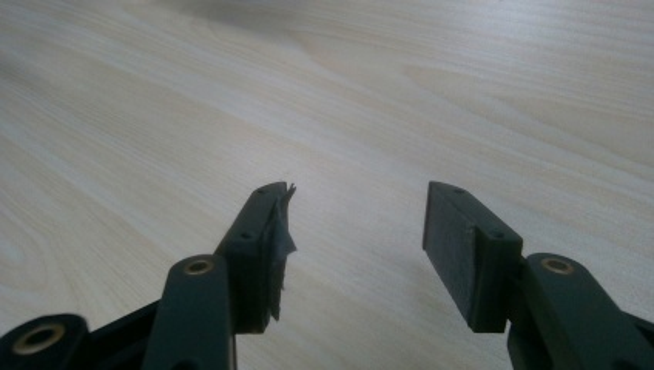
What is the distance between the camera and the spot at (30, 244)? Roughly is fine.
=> 18 cm
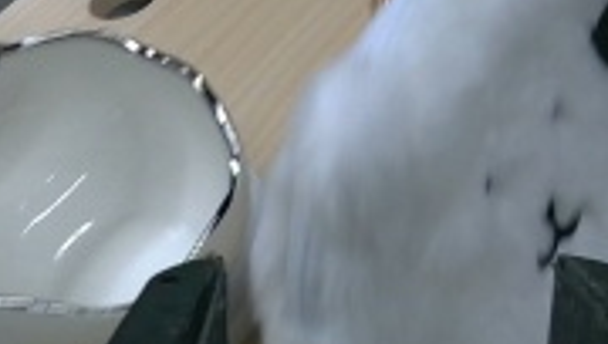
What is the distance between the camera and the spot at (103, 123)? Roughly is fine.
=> 32 cm
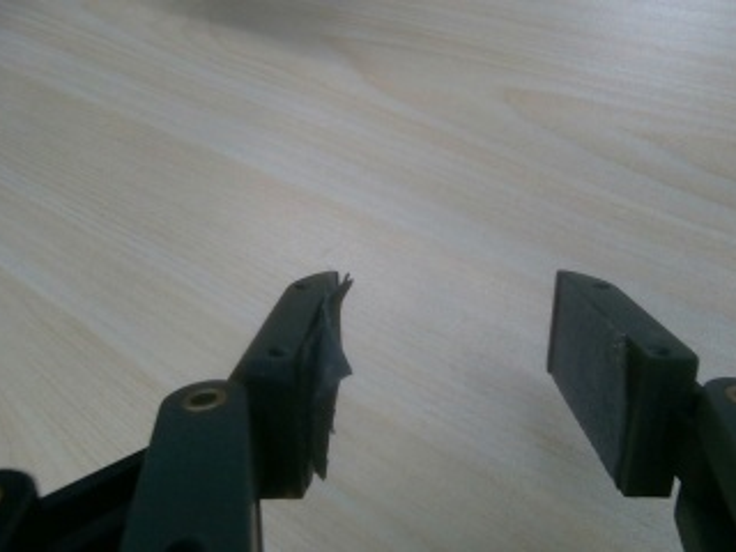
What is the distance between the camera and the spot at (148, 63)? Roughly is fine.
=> 24 cm
